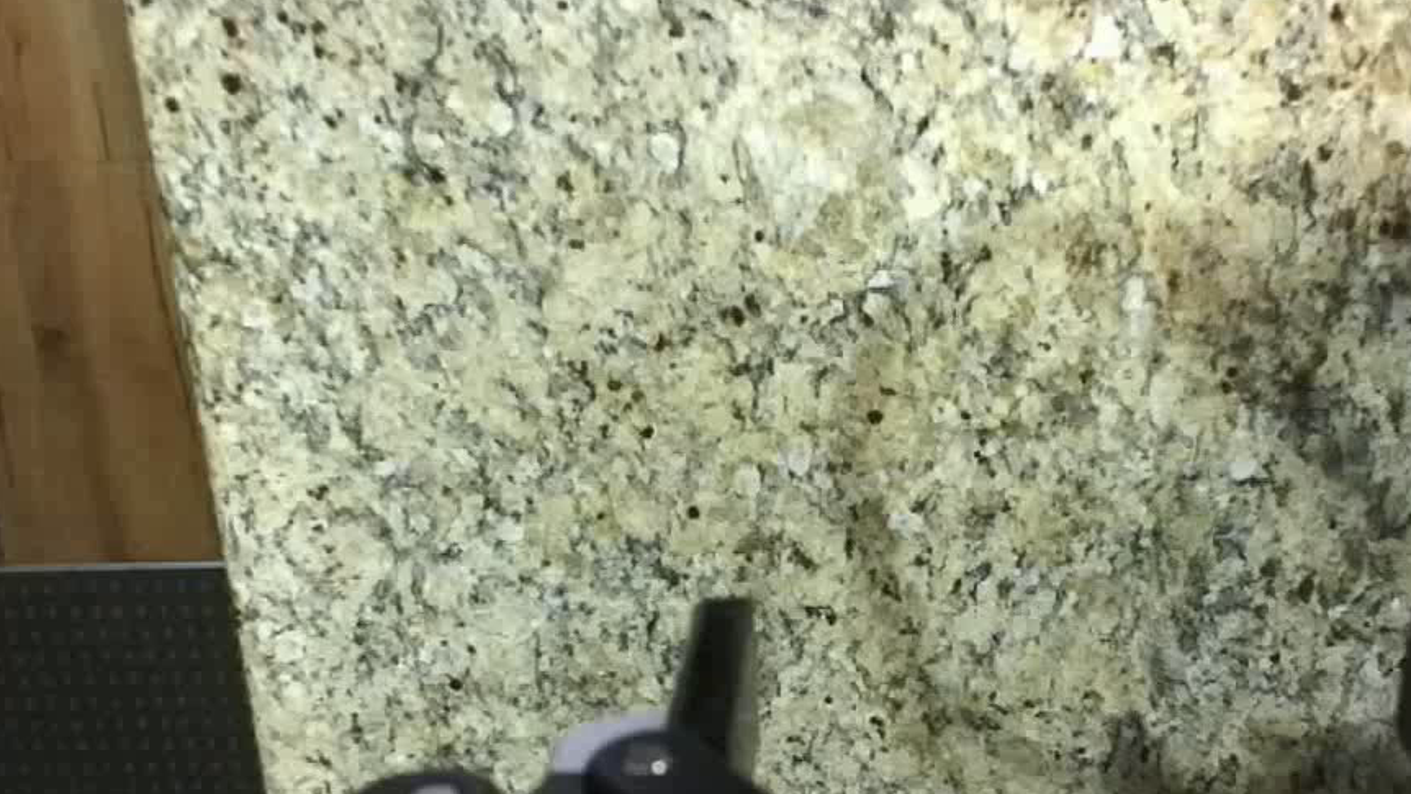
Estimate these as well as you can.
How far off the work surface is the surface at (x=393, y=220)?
Its height is 0.0 cm.

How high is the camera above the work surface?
The camera is at 41.9 cm.

